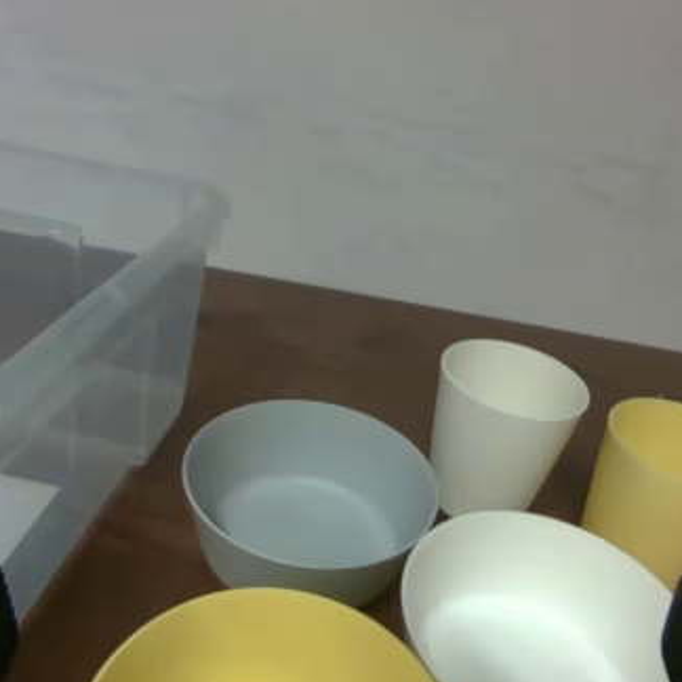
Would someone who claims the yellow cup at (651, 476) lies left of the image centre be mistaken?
yes

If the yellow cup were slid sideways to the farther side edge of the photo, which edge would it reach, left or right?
left

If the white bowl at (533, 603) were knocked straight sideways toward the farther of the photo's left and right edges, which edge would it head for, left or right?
left

